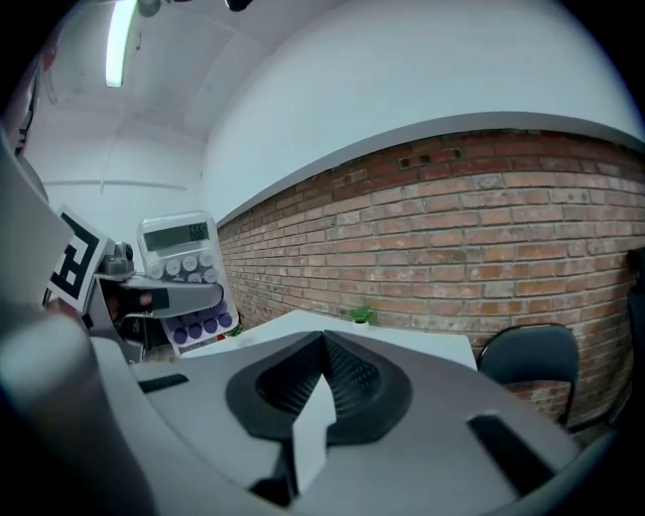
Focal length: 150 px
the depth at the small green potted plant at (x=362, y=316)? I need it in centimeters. 53.4
